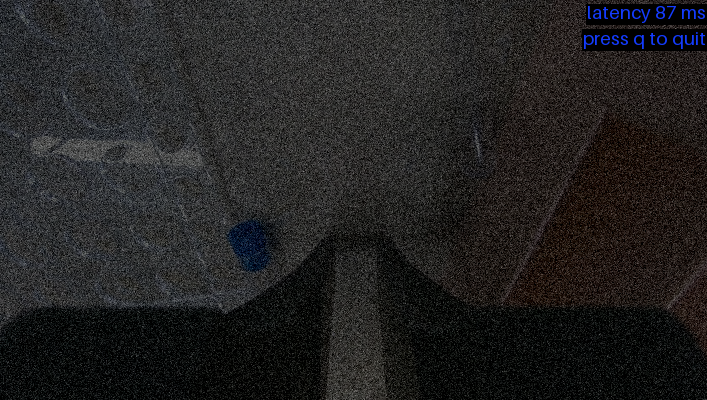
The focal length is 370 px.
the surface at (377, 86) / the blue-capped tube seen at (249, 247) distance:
73 mm.
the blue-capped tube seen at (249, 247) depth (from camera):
137 mm.
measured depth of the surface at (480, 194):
139 mm.
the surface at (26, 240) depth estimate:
143 mm.
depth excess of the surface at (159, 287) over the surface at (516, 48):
38 mm.
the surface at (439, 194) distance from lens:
144 mm.
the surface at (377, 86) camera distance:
123 mm.
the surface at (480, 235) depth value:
135 mm.
